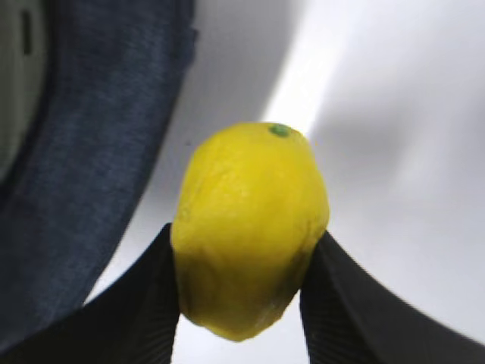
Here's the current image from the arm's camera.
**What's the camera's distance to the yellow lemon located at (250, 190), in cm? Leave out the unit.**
8.8

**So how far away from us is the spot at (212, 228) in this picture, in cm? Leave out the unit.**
8.8

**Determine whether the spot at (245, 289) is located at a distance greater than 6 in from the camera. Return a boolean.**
False

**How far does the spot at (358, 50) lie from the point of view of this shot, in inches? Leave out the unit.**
6.6

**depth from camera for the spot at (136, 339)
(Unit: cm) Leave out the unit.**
6.3

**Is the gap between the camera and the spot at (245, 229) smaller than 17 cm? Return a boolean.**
True

